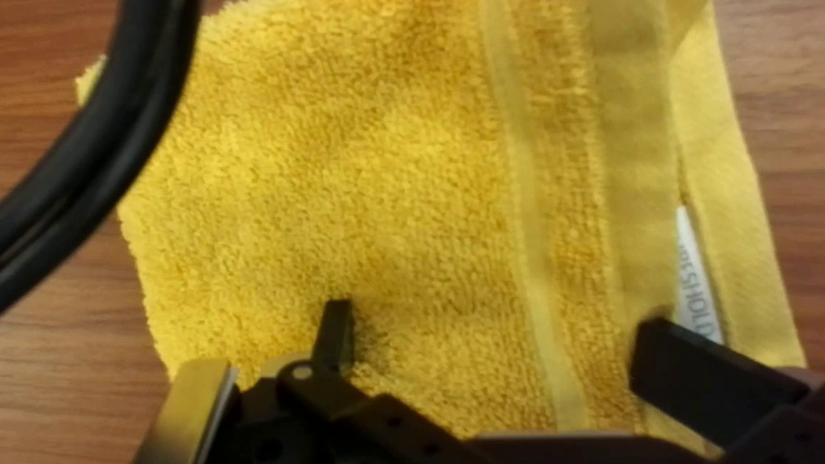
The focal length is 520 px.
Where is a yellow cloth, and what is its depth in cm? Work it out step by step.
Pixel: (431, 159)
Opposite edges: (122, 222), (766, 222)
Apparent size = 766 - 122 = 644 px
True size: about 19.0 cm
Distance from the camera = focal length * true size / apparent size = 520 * 19.0 / 644 = 15.3 cm
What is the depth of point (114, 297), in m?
0.189
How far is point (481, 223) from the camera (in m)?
0.144
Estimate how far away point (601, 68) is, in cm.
13.5
